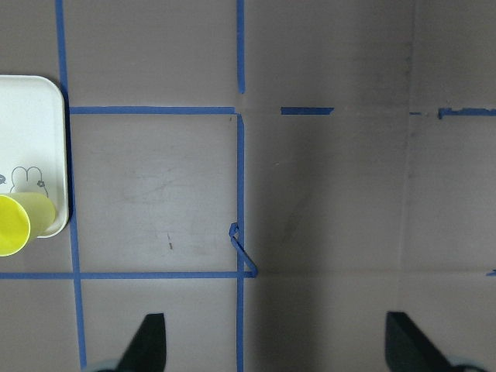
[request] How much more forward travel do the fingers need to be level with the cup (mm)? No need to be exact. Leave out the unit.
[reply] 269
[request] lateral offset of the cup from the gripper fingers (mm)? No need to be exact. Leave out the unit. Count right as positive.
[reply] -278
